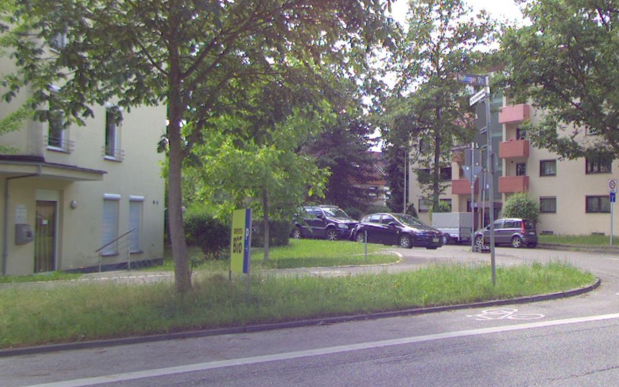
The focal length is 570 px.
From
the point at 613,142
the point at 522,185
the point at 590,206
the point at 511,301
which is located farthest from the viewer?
the point at 522,185

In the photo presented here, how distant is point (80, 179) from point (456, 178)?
113 ft

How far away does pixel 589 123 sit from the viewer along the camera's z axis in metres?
33.2

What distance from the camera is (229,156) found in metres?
14.8

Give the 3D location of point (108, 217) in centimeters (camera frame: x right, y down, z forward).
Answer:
(-714, 83, 2127)

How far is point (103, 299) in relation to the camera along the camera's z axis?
28.2 feet

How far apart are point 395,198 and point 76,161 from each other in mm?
43192

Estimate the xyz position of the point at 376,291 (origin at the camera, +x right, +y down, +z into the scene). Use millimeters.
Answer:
(1115, 1562, 9304)

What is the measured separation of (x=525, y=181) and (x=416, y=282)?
3586cm

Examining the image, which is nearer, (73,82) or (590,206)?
(73,82)

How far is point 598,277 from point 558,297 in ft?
11.6

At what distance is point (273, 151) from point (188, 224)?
800 cm

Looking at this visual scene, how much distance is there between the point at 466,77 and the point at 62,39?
22.6 ft

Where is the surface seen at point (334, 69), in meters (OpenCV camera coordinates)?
(0.49, -2.26, 10.76)

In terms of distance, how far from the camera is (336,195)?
54.9 metres

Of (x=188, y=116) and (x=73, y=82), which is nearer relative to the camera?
(x=73, y=82)

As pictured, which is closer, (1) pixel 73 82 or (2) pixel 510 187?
(1) pixel 73 82

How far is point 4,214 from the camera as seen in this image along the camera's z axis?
16.6 m

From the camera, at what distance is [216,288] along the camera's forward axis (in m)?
8.94

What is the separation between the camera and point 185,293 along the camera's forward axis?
861 centimetres

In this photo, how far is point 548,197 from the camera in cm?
4143

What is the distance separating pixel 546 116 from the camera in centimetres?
4128

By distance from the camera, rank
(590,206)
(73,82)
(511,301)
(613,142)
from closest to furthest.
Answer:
1. (73,82)
2. (511,301)
3. (613,142)
4. (590,206)
